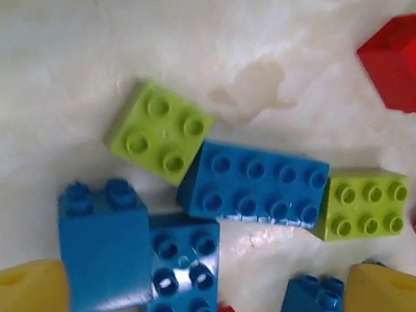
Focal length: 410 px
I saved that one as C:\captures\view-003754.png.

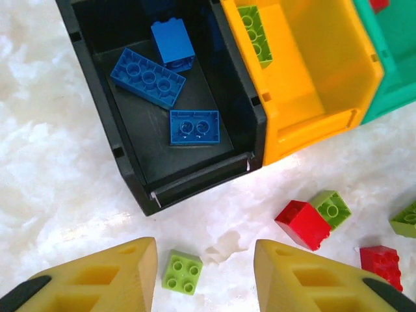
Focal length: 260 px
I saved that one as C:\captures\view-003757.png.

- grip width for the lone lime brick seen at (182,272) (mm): 33
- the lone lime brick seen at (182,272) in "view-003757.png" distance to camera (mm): 239
